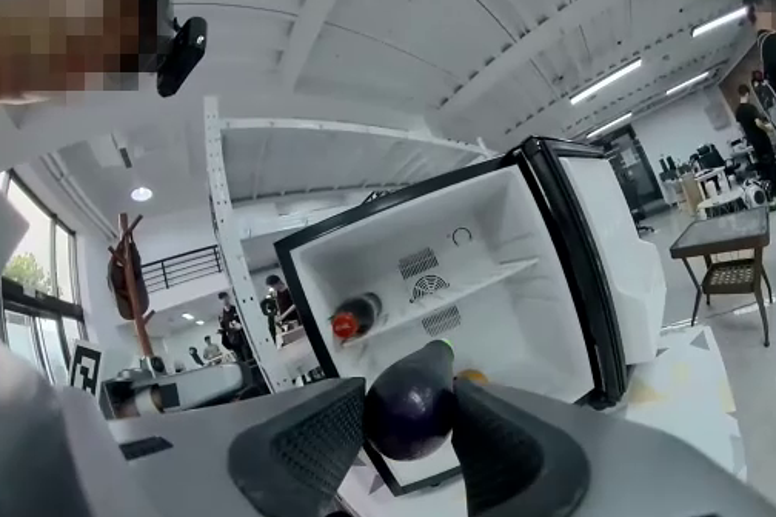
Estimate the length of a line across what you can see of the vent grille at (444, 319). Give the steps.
Physical size ≈ 9.0 cm
Edge pixels: (424, 330), (459, 312)
Apparent size = √((459 − 424)² + (330 − 312)²) = 39 px
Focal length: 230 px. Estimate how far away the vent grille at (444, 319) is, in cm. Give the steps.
Depth = focal length × physical size ÷ apparent size = 230 × 9.0 ÷ 39 = 53.1 cm
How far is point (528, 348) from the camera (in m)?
0.51
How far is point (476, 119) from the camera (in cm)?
307.2
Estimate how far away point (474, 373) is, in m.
0.46
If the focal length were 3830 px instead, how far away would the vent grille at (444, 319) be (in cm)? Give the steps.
Depth = focal length × physical size ÷ apparent size = 3830 × 9.0 ÷ 39 = 883.8 cm
